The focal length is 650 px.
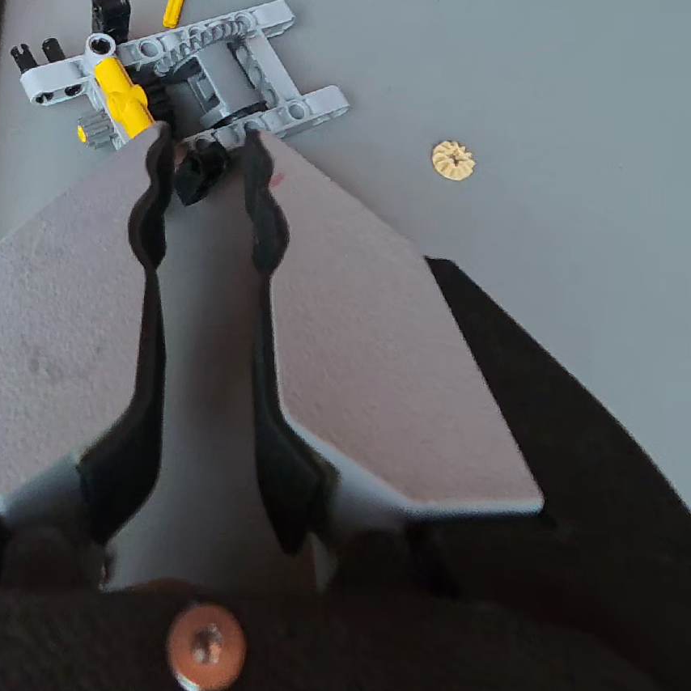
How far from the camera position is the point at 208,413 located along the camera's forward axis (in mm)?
162

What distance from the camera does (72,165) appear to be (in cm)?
16.0

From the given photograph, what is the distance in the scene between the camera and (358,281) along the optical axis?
93 millimetres

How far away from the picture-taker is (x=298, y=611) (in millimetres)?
59

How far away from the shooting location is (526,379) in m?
0.085

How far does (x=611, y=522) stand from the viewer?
0.074 meters
